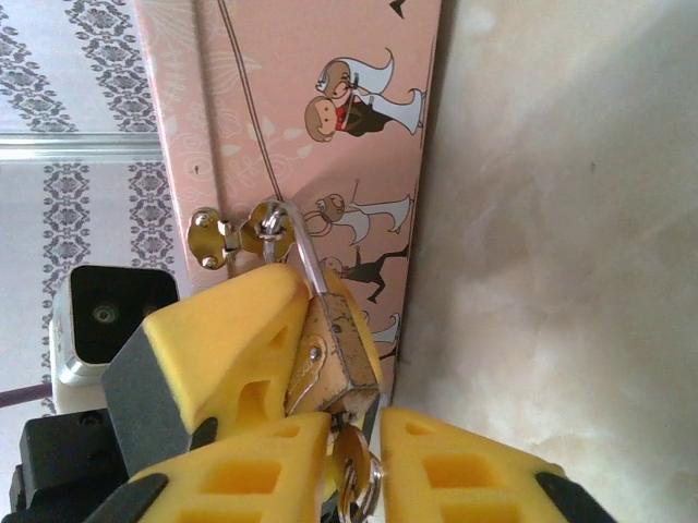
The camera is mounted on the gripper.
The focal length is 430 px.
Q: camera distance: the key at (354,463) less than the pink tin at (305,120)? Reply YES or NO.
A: YES
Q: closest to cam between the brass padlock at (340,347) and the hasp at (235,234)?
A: brass padlock
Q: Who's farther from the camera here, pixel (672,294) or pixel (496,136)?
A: pixel (496,136)
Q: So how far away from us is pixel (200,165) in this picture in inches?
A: 5.1
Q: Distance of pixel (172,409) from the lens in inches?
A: 3.5
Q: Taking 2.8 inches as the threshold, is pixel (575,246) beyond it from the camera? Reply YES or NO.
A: YES
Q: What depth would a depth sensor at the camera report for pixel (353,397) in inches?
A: 3.6
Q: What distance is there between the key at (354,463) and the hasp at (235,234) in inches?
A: 3.1
